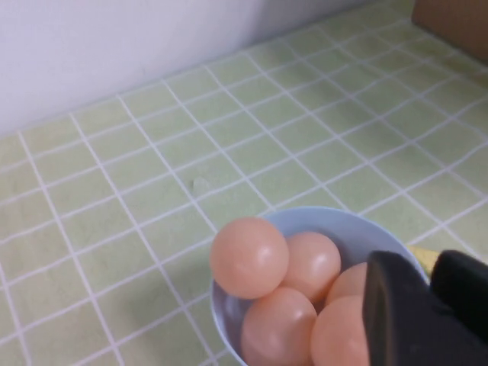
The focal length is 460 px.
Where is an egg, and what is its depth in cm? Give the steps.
Position in the image: (249, 255)
Opposite edges: (249, 217), (249, 298)
Size in pixels = 298 - 217 = 81 px
Real size ≈ 4.8 cm
Distance = focal length × real size / size in pixels = 460 × 4.8 / 81 = 27.3 cm
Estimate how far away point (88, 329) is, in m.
0.32
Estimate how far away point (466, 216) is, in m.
0.37
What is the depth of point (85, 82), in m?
0.49
